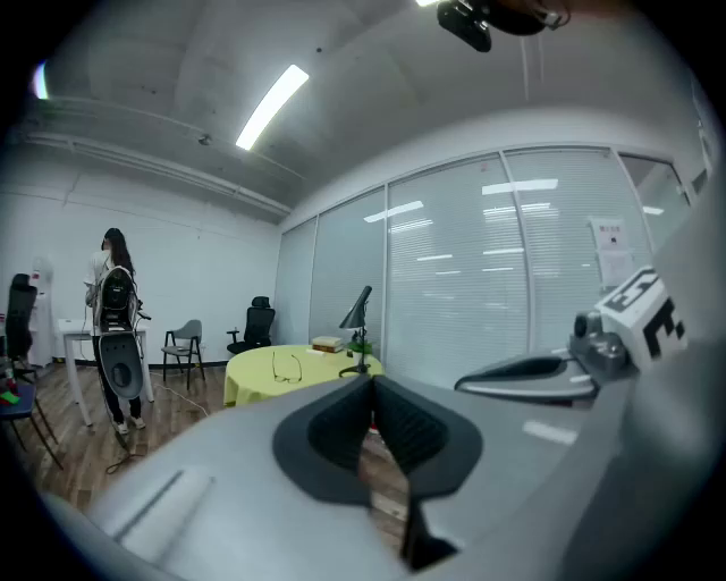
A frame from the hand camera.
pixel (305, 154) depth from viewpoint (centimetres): 252
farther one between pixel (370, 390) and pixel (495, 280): pixel (495, 280)
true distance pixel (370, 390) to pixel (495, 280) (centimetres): 130
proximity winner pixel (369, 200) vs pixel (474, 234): pixel (474, 234)
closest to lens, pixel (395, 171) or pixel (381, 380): pixel (381, 380)
